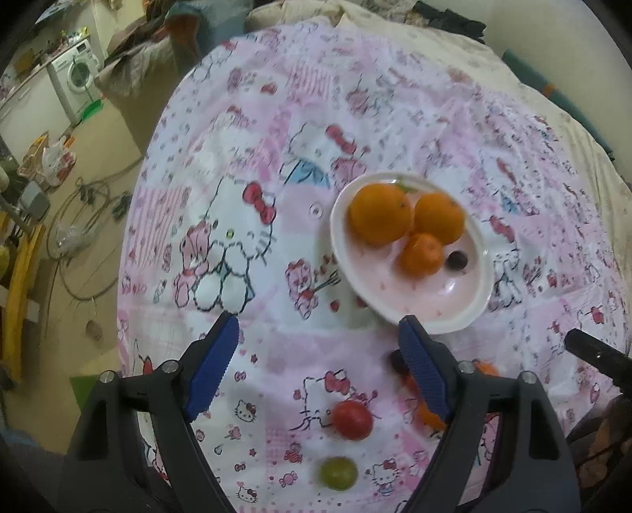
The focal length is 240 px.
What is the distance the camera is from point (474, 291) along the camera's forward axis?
8.87 inches

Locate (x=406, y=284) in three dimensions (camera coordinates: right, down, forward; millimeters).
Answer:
(91, 32, 237)

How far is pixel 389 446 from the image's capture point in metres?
0.158

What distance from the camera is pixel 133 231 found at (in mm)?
235

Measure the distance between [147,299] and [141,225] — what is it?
0.337 ft

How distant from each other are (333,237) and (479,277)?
6.95 inches

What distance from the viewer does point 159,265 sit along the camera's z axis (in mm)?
213

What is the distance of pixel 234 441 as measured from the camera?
14.0cm

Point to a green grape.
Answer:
(338, 472)

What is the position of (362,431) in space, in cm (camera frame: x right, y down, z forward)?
(3.5, 13.9, 15.1)

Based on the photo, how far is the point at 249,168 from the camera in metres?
0.243

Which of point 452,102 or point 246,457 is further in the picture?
point 452,102

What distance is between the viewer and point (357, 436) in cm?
14.9

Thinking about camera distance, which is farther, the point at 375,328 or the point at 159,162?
the point at 159,162

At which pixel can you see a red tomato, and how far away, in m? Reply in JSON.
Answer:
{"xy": [351, 420], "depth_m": 0.154}

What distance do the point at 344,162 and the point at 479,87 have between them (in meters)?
0.494

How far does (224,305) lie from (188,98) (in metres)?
0.306

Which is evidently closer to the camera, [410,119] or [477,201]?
[477,201]

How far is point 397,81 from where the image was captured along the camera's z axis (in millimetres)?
424
